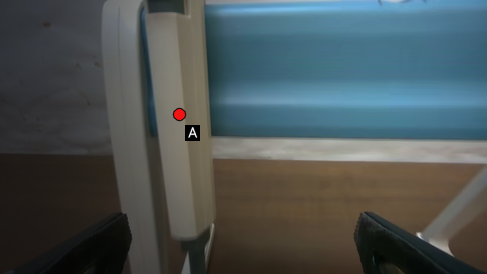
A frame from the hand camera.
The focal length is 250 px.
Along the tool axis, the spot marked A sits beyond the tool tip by 0.04 metres.
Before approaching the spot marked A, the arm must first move 0.03 metres to the left and 0.03 metres up.
